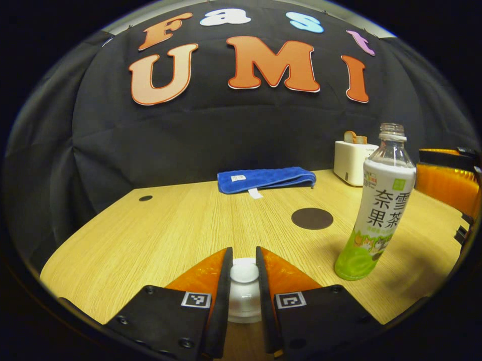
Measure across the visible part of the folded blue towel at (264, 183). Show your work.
True size ≈ 34.2 cm
Opposite edges: (218, 186), (315, 180)
Size in pixels = √((315 − 218)² + (186 − 180)²) = 97 px
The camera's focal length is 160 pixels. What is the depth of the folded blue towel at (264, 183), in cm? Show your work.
Distance from the camera = focal length × true size ÷ size in pixels = 160 × 34.2 ÷ 97 = 56.4 cm
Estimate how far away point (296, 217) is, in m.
0.35
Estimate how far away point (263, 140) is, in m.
0.59
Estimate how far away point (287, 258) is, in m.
0.22
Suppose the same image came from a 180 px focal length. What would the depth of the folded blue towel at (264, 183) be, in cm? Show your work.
Distance from the camera = focal length × true size ÷ size in pixels = 180 × 34.2 ÷ 97 = 63.5 cm
